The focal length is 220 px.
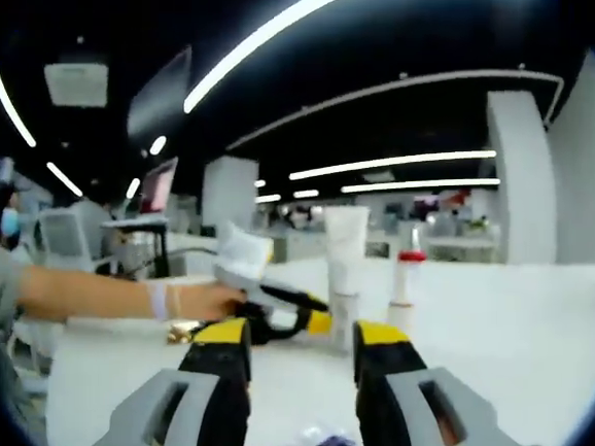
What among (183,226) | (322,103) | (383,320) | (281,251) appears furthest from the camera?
(183,226)

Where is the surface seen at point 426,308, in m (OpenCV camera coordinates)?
(0.258, 0.171, 0.359)

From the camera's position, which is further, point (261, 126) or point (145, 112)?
point (261, 126)

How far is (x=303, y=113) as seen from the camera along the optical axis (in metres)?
3.090

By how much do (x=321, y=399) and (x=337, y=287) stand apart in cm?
12.7

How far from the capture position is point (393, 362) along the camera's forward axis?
0.064 meters

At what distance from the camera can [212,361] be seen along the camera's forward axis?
6.5cm

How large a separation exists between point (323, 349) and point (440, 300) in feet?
1.037

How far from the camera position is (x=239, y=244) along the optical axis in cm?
26.6

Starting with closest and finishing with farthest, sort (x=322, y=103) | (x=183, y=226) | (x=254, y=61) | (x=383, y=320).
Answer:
(x=383, y=320) → (x=254, y=61) → (x=322, y=103) → (x=183, y=226)

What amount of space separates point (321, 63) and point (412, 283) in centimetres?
286.6

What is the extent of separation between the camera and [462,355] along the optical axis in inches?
7.03

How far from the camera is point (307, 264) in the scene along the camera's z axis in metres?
0.939

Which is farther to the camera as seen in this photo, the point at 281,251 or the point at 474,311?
the point at 281,251

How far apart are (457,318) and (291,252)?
2.921 metres

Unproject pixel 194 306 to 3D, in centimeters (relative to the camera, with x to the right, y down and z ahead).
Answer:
(-14.5, 11.5, 26.4)

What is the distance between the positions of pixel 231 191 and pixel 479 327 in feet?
15.410

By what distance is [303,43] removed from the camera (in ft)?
6.166

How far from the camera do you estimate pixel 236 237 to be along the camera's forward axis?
0.265 metres

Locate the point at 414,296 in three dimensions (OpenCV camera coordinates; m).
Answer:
(0.118, 0.074, 0.190)

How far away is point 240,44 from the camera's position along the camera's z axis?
4.918 feet

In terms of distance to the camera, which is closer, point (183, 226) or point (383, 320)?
point (383, 320)

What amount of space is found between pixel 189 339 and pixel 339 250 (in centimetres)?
24.9
